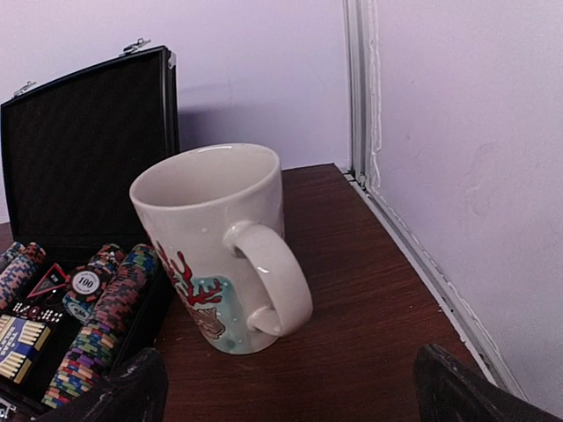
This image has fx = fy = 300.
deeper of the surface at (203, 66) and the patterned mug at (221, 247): surface at (203, 66)
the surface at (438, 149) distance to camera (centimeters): 31
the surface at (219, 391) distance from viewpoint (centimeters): 18
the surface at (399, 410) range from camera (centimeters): 16
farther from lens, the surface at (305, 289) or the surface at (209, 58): surface at (209, 58)
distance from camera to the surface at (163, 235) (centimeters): 15
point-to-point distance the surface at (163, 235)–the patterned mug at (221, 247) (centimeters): 3
